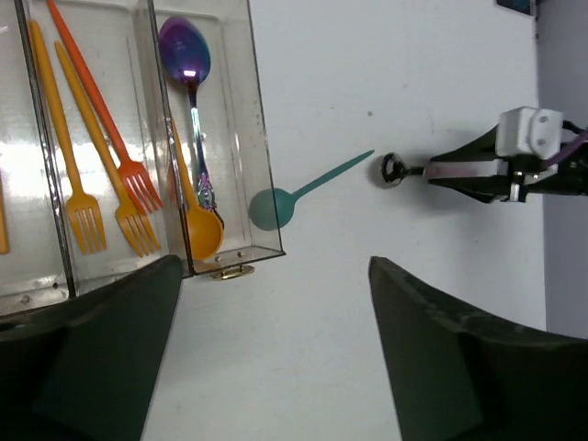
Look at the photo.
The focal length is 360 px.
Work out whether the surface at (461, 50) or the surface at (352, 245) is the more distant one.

The surface at (461, 50)

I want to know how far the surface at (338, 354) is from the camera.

~41.6 cm

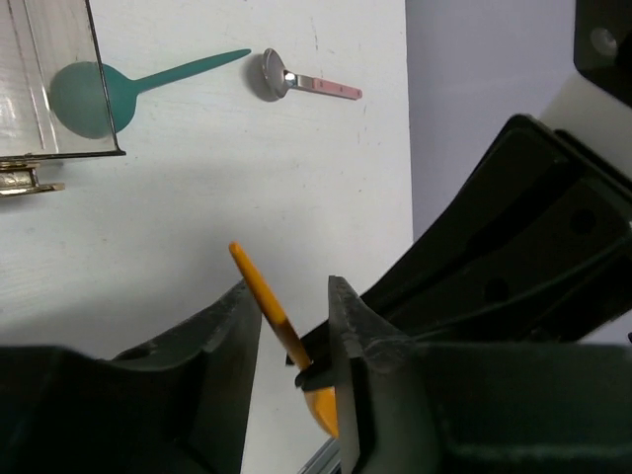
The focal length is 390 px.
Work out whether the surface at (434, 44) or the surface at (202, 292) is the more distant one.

The surface at (434, 44)

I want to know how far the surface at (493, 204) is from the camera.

~13.6 cm

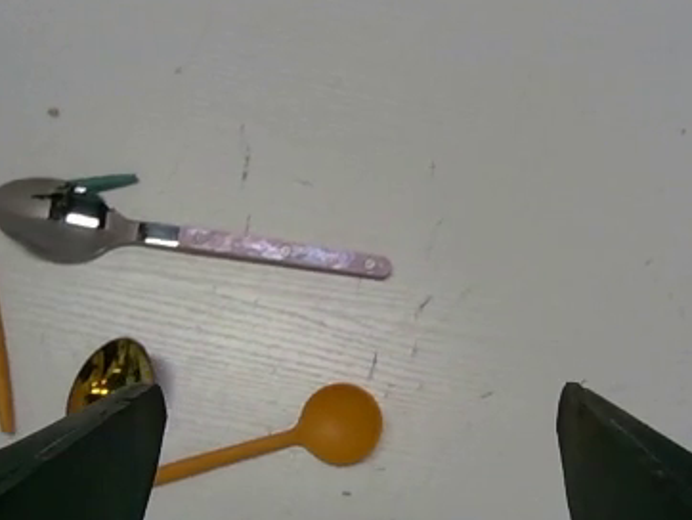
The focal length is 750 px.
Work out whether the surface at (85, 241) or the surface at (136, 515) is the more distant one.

The surface at (85, 241)

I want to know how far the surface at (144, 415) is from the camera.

~14.0 cm

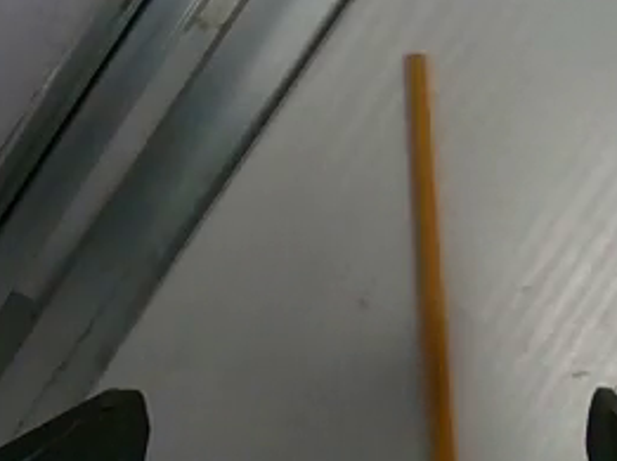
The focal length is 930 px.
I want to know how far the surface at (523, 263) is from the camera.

~21.2 cm

